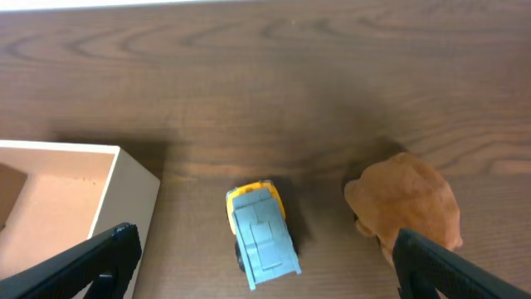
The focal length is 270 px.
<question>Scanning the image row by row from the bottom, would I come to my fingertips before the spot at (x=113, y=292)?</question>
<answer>no</answer>
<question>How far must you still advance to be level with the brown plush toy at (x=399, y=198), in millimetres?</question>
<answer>131</answer>
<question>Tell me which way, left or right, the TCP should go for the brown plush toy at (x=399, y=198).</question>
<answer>right</answer>
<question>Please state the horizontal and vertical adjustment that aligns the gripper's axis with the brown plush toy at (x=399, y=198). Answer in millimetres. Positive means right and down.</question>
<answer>123, 71</answer>
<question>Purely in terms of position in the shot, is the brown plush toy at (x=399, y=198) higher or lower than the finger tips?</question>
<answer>higher</answer>
